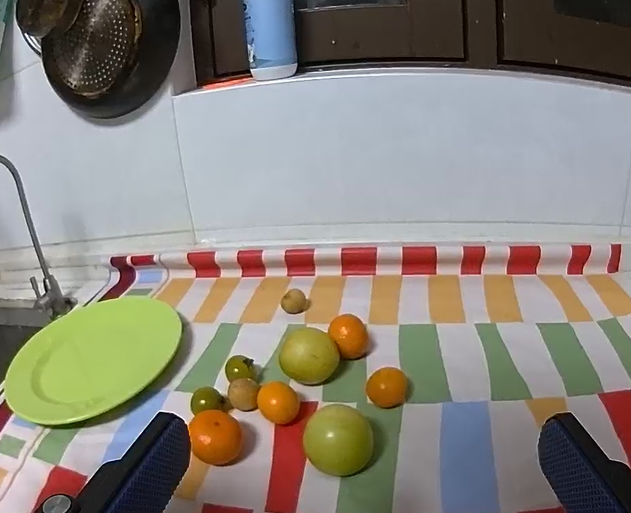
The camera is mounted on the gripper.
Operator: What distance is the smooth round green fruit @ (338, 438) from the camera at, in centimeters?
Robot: 25.5
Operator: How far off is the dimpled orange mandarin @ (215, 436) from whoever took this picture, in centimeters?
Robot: 27.4
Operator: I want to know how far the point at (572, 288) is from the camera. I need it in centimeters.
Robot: 44.7
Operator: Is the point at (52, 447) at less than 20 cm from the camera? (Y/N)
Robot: N
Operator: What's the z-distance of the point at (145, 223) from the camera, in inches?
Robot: 22.8
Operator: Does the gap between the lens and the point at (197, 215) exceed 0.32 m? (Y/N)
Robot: Y
